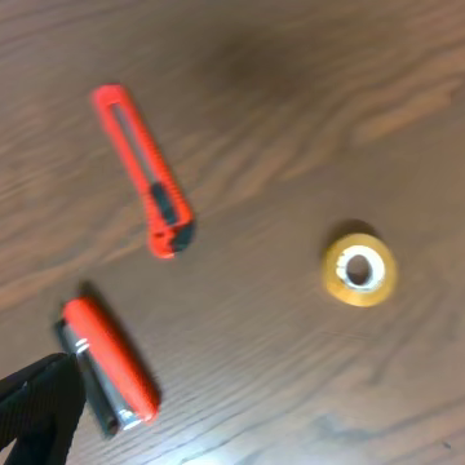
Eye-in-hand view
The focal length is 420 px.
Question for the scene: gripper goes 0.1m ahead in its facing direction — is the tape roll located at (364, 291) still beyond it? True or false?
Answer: true
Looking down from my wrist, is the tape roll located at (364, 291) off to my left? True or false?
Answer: false
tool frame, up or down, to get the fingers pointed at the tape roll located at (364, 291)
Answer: down
